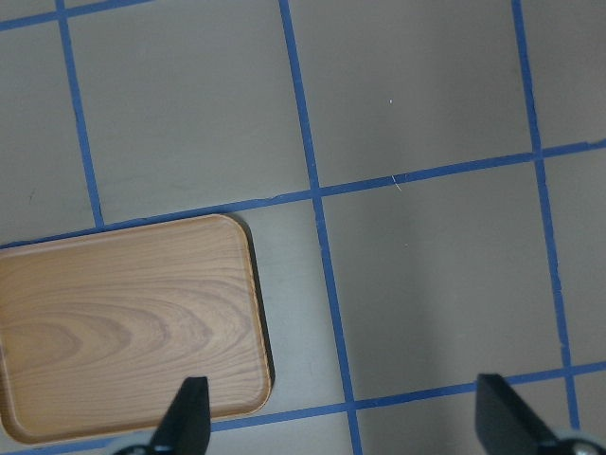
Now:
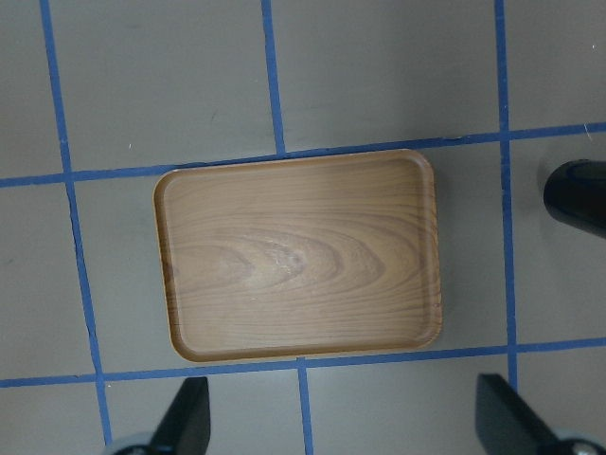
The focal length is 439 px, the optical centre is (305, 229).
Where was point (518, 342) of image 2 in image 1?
[356, 399]
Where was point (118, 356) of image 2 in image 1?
out of view
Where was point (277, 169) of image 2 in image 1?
[97, 241]
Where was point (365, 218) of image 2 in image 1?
[187, 284]
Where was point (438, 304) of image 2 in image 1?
[266, 366]
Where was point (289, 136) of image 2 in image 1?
[106, 209]
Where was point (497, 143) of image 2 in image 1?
[310, 200]
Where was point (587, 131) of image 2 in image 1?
[395, 182]
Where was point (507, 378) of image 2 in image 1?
[350, 437]
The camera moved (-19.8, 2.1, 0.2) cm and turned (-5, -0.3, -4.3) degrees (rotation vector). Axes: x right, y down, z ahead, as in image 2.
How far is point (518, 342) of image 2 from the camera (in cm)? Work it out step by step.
In image 1: (356, 399)
Lens distortion: small
Corrected for the turn = (356, 399) rotated by (5, 0.3, 4.3) degrees = (346, 360)
Shift in x = 346 - 518 = -172 px
Pixels from centre = 346 - 305 = 41 px
Depth = (focal length × move right - pixels from centre × move ahead) / shift = (439 × (-19.8) - 41 × 0.2) / (-172) = (-8692.2 - 8.2) / (-172) = -8700.4 / (-172) = 50.6 cm
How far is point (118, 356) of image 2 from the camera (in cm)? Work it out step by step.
In image 1: out of view, so can't triangulate
Estimated depth ≈ 52.2 cm
